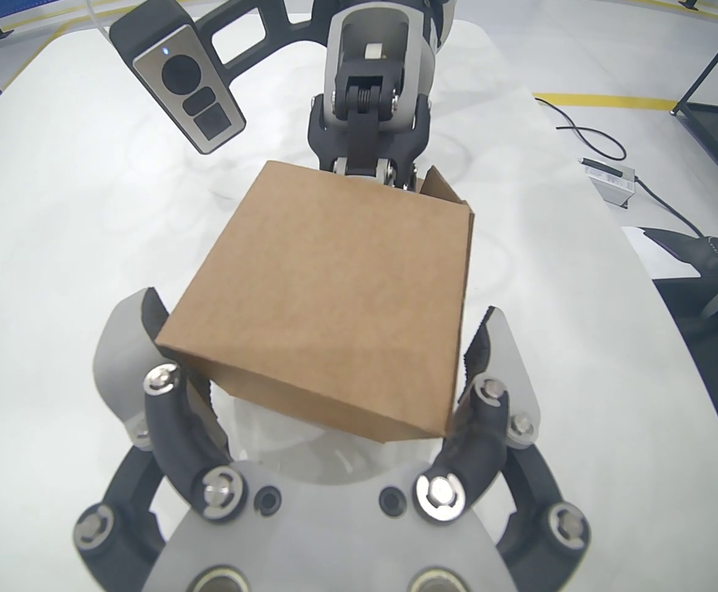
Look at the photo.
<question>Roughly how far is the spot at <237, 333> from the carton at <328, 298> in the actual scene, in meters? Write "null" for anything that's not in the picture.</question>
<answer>0.027 metres</answer>
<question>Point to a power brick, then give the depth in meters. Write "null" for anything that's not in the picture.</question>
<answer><609, 182>, 1.020 metres</answer>
